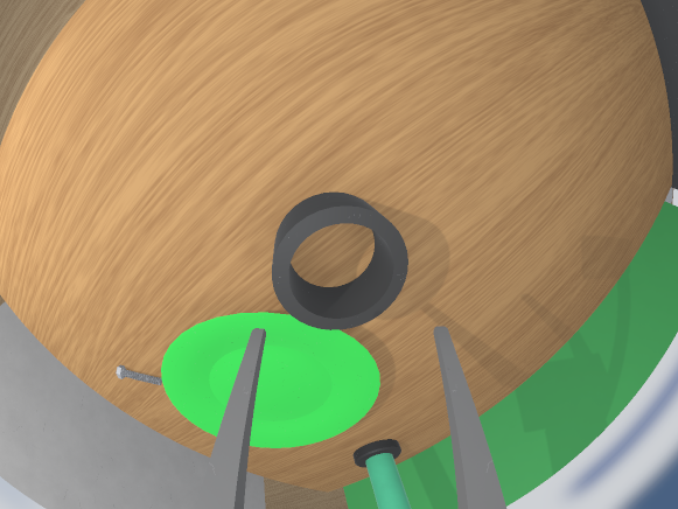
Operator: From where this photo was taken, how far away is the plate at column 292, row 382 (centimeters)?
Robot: Maybe 28.7 centimeters.
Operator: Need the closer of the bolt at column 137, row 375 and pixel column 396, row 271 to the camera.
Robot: Pixel column 396, row 271 is in front.
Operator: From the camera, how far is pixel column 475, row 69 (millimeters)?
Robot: Its depth is about 185 millimeters.
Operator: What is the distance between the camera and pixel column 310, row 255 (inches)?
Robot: The camera is 9.1 inches from pixel column 310, row 255.
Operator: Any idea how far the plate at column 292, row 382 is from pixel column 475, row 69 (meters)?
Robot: About 0.379 meters.
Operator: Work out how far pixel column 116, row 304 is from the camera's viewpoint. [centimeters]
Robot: The depth is 21.3 centimeters.
